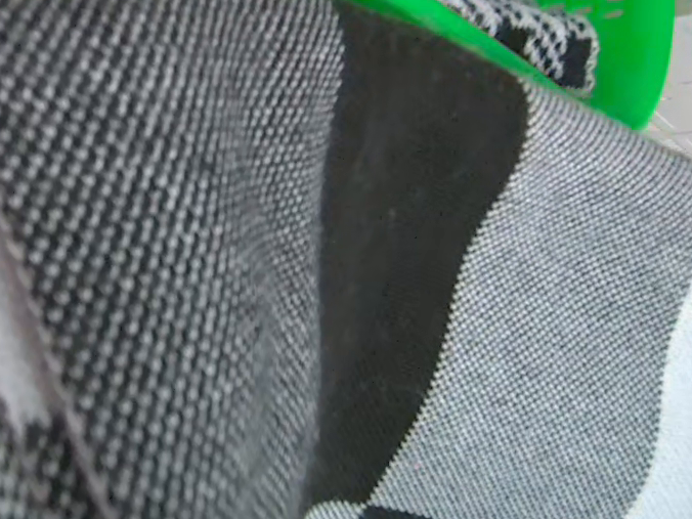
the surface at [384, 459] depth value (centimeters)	17
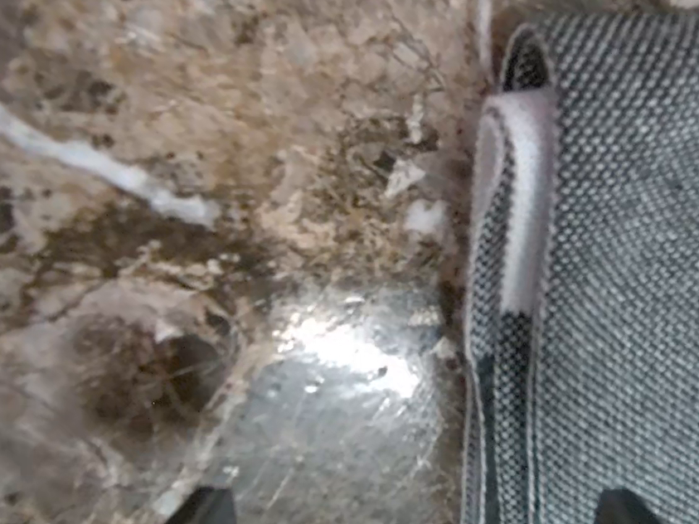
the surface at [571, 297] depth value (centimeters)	10
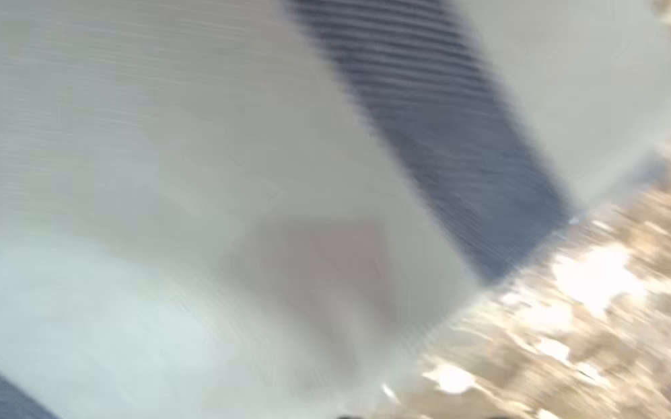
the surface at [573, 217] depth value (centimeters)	15
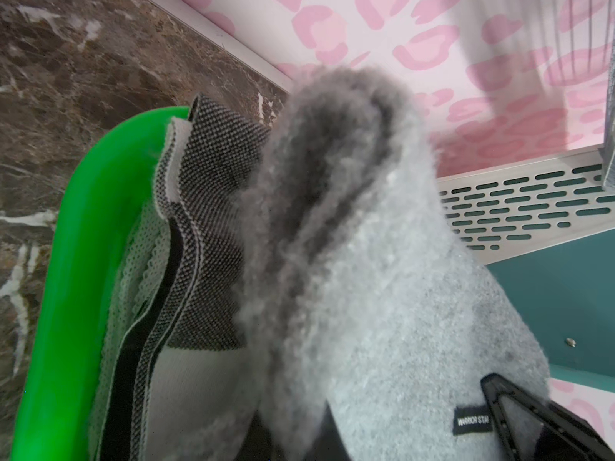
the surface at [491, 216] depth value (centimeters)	38
